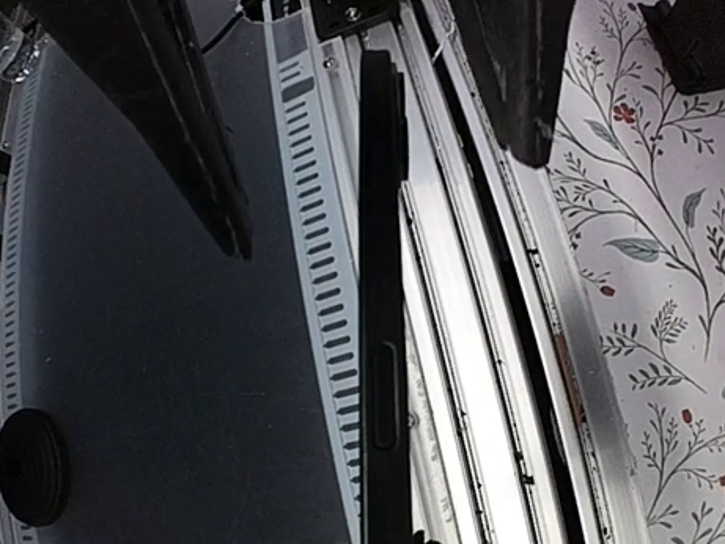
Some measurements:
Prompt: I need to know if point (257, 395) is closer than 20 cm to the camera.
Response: Nope.

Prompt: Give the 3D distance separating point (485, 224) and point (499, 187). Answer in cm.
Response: approx 2.6 cm

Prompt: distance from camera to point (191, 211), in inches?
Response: I'd estimate 16.4 in.

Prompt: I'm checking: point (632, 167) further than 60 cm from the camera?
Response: Nope.

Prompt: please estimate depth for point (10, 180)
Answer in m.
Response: That's 0.546 m.

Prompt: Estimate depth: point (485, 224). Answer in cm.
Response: That's 32.9 cm.

